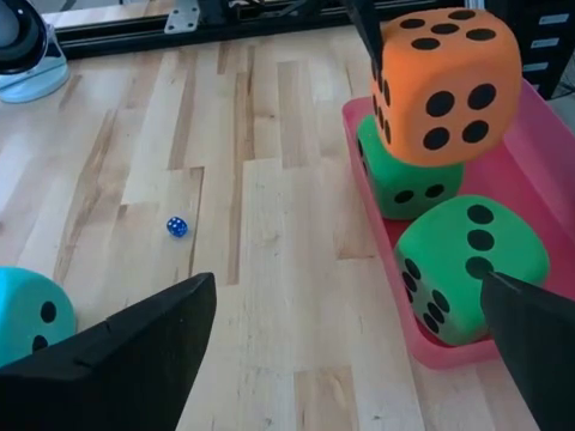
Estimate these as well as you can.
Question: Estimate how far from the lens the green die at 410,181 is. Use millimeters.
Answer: Around 314 millimeters.

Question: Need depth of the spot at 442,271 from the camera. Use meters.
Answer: 0.238 meters from the camera.

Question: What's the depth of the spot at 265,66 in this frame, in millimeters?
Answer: Its depth is about 555 millimeters.

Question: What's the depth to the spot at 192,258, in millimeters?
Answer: About 368 millimeters from the camera.

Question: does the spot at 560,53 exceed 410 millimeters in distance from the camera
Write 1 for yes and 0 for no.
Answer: 1

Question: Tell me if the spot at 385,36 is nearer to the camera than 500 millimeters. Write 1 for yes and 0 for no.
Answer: 1

